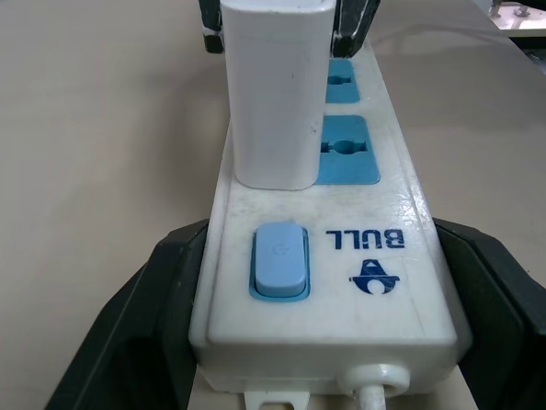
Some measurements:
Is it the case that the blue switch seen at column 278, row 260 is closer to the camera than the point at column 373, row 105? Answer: yes
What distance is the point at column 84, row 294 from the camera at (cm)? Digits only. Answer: 11.3
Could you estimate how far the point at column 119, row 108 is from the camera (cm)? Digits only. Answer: 18.3
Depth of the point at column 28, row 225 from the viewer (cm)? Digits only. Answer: 13.2
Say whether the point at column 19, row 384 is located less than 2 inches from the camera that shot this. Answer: no
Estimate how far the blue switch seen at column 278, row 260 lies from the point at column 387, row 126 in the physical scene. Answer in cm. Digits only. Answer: 6.5
